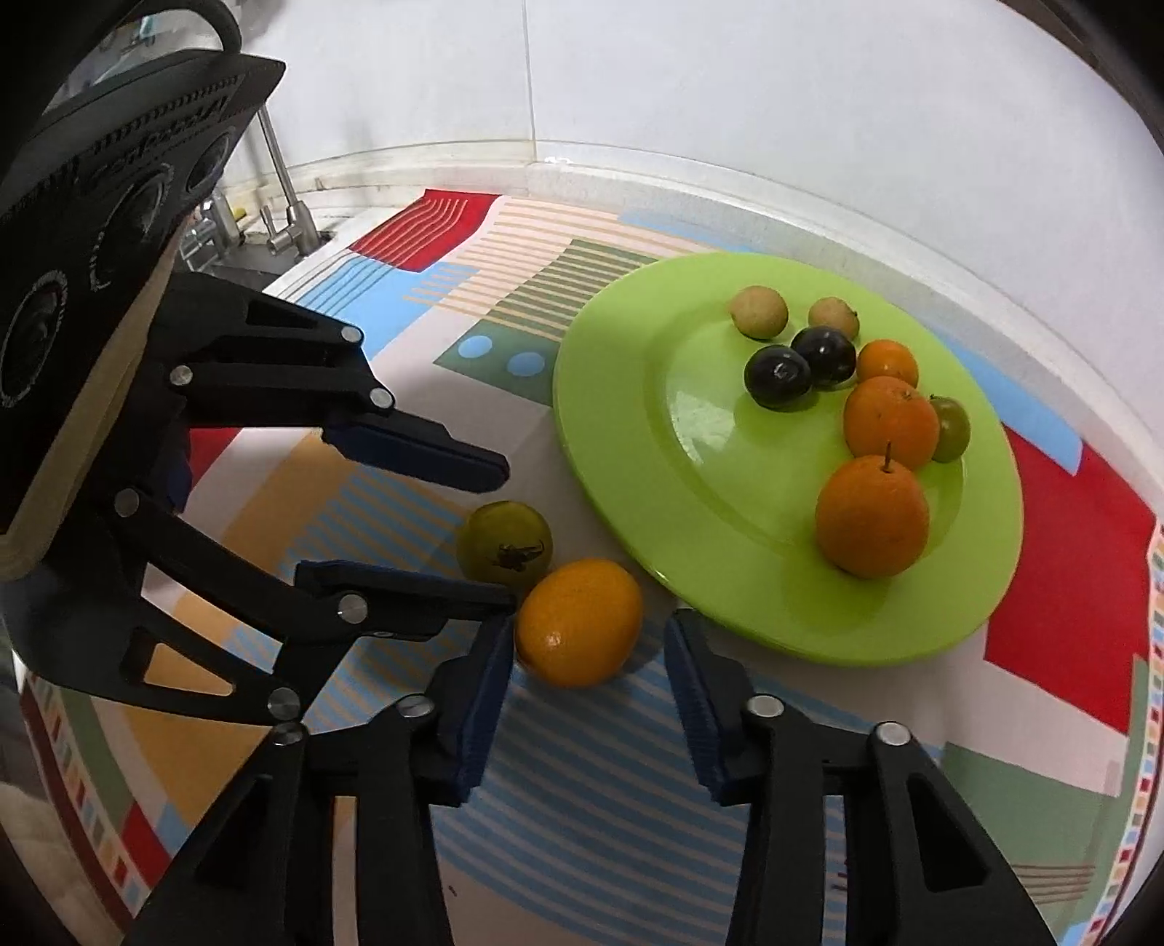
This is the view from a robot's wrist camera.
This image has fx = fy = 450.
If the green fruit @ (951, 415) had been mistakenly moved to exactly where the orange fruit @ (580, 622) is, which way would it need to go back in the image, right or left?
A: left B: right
B
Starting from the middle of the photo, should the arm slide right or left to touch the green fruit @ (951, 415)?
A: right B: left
A
